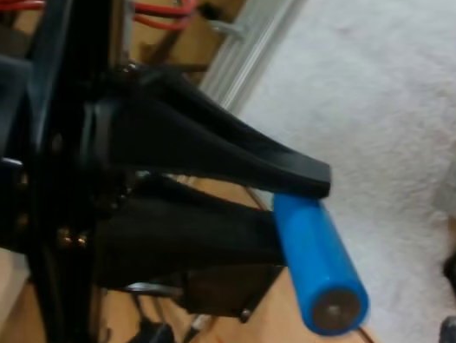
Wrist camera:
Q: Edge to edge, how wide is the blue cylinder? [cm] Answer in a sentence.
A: It measures about 1.7 cm.
